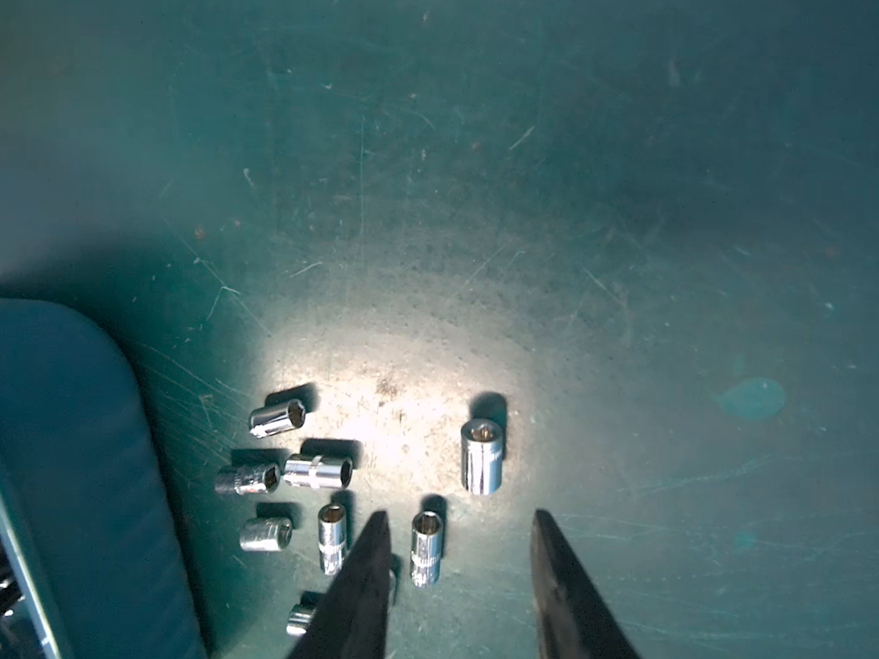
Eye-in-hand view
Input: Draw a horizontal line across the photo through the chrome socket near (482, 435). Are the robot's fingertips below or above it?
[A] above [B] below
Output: B
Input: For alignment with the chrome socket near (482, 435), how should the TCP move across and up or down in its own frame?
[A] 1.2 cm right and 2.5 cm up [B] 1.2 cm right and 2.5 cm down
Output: B
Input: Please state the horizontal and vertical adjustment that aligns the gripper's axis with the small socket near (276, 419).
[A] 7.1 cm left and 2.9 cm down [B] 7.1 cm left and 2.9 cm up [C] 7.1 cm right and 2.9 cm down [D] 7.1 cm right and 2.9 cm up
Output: A
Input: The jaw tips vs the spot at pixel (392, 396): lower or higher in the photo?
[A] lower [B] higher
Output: A
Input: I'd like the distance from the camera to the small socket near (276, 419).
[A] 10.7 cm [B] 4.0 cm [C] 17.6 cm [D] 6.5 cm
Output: C
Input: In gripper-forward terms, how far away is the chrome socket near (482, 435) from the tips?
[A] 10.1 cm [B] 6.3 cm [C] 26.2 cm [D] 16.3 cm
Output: B
